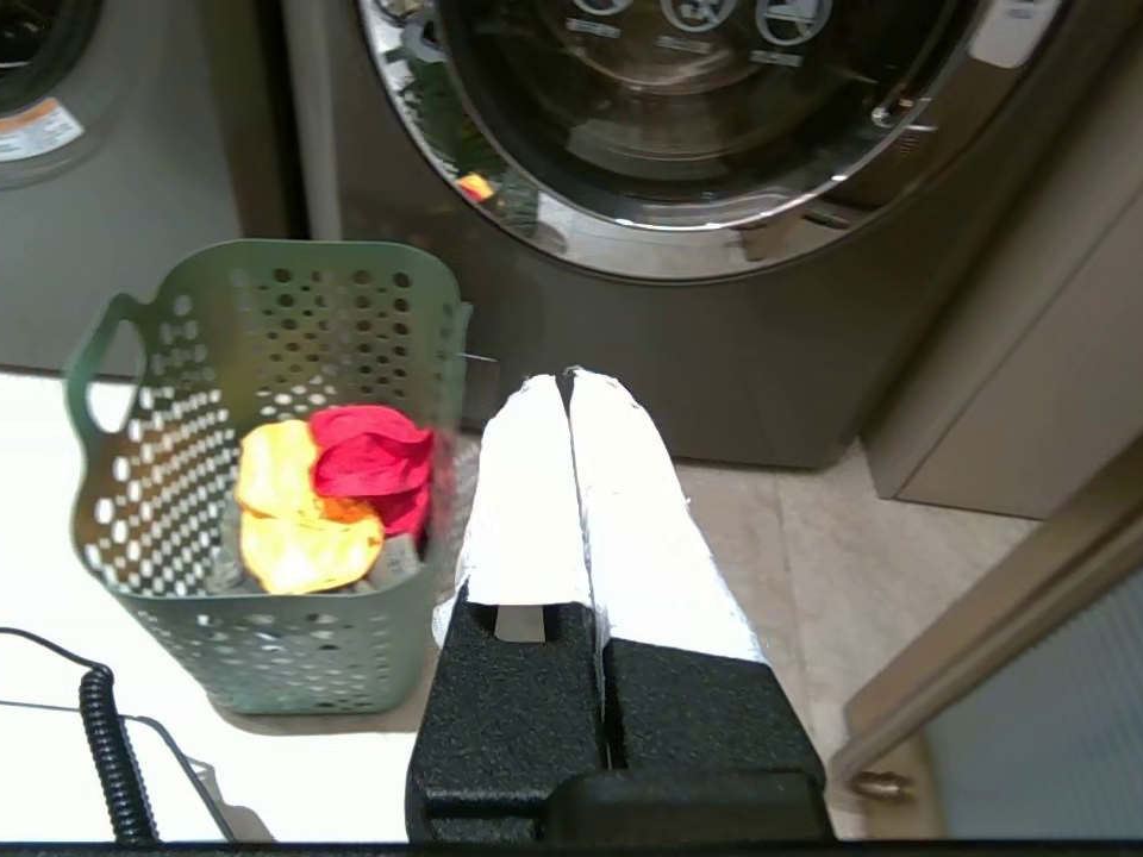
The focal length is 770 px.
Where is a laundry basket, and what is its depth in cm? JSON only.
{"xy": [291, 329], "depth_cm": 80.2}
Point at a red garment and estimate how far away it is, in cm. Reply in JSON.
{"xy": [375, 448], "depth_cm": 75.4}
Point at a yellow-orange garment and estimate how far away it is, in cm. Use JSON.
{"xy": [312, 537], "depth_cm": 73.9}
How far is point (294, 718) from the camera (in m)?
0.74
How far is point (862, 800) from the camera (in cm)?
70.7
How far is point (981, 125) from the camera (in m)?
0.62
